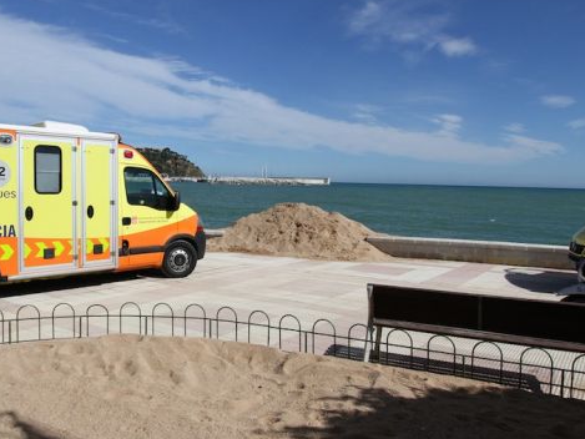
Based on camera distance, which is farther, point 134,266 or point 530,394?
point 134,266

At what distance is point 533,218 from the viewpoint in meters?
59.7

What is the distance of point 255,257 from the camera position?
13.8m

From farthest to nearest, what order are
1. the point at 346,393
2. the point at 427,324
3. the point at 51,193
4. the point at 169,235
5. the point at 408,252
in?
1. the point at 408,252
2. the point at 169,235
3. the point at 51,193
4. the point at 427,324
5. the point at 346,393

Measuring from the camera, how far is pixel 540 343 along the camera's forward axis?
16.6ft

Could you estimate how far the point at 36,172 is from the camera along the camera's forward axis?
28.1ft

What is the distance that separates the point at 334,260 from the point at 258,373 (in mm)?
8570

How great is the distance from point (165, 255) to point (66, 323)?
3.65 meters

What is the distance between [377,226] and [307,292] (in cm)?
3408

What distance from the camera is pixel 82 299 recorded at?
8644 mm

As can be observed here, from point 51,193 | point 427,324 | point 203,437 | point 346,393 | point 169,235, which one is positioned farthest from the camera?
point 169,235

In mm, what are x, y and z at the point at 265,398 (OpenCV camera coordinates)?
(-230, 1478, 4519)

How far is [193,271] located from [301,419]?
25.3ft

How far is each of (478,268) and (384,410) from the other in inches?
361

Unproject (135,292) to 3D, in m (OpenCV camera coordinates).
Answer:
(-2.71, 1.26, 9.30)

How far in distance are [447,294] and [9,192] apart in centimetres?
661

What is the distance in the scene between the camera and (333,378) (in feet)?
15.9

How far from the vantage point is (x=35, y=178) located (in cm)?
854

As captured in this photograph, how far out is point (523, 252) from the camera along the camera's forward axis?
1301cm

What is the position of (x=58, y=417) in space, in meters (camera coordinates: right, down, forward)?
(-1.75, 1.47, 4.04)

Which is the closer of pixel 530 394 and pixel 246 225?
pixel 530 394

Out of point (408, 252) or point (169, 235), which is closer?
point (169, 235)

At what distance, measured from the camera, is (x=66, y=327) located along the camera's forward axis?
685cm
